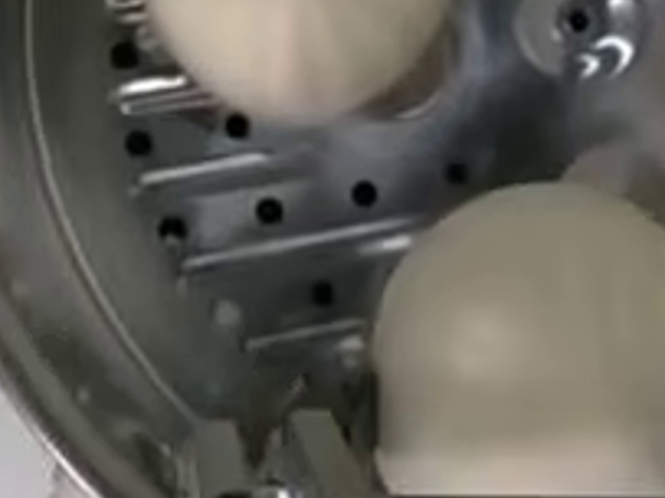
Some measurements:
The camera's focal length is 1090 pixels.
> Is the spot at pixel (x=14, y=489) in front of the spot at pixel (x=378, y=132), as seen from the camera?
a. Yes b. No
b
> How far does the camera sit from the spot at pixel (x=299, y=234)?
a. 14.8 cm b. 28.1 cm
b
> the spot at pixel (x=470, y=116) vs the spot at pixel (x=633, y=316), which is further away
a. the spot at pixel (x=470, y=116) b. the spot at pixel (x=633, y=316)
a
> 10 cm: is the spot at pixel (x=627, y=309) farther than that from the camera?
a. Yes b. No
a
> In three-dimensional space, how far apart are the spot at pixel (x=633, y=316) and the spot at pixel (x=14, y=489)?
a. 27.7 cm b. 12.6 cm
a
